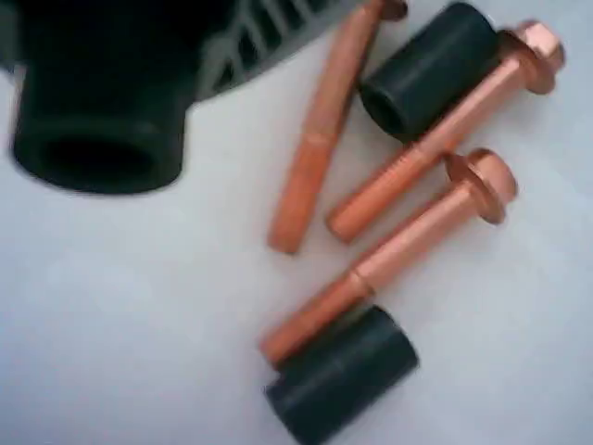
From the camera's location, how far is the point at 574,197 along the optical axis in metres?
0.257

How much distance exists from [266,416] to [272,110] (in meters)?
0.185

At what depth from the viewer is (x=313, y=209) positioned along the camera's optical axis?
0.811ft

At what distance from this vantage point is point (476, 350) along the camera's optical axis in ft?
0.856

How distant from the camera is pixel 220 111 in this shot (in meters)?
0.247

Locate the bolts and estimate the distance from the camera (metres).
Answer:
[417, 236], 0.232 metres

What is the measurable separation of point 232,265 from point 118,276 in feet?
0.221

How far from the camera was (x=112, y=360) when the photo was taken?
0.252 meters

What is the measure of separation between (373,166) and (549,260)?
0.123m

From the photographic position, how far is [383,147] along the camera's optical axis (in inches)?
9.89

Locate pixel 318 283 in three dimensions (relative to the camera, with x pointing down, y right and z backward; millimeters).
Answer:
(41, 16, -254)

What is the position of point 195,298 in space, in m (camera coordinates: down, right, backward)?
(0.049, -0.057, -0.252)

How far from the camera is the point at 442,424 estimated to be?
0.263m

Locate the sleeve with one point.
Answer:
(97, 103)

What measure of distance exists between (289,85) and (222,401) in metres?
0.194

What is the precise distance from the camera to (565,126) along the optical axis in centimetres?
25.5
